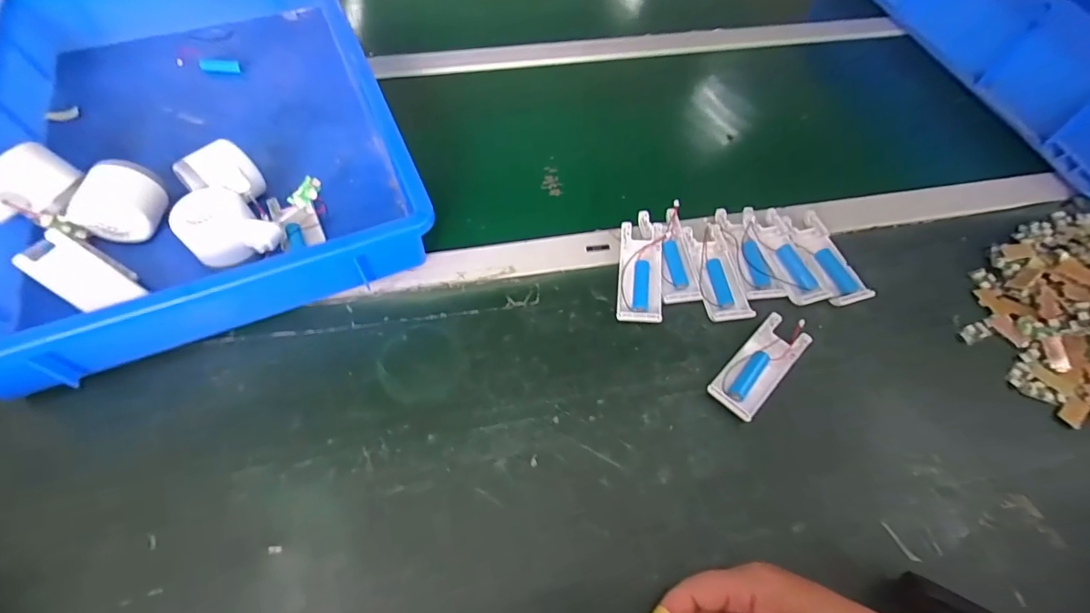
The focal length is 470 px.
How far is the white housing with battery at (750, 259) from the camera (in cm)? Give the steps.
Edge pixels: (724, 208), (761, 299)
Physical span ≈ 9.5 cm
Span in the image = √((761 - 724)² + (299 - 208)²) = 98 px
Distance = focal length × physical span / span in the image = 470 × 9.5 / 98 = 45.6 cm
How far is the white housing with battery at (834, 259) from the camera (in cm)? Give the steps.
Edge pixels: (785, 216), (850, 304)
Physical span ≈ 10.8 cm
Span in the image = √((850 - 785)² + (304 - 216)²) = 109 px
Distance = focal length × physical span / span in the image = 470 × 10.8 / 109 = 46.6 cm
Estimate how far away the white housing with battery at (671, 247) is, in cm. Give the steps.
Edge pixels: (675, 200), (698, 301)
Physical span ≈ 10.0 cm
Span in the image = √((698 - 675)² + (301 - 200)²) = 104 px
Distance = focal length × physical span / span in the image = 470 × 10.0 / 104 = 45.2 cm
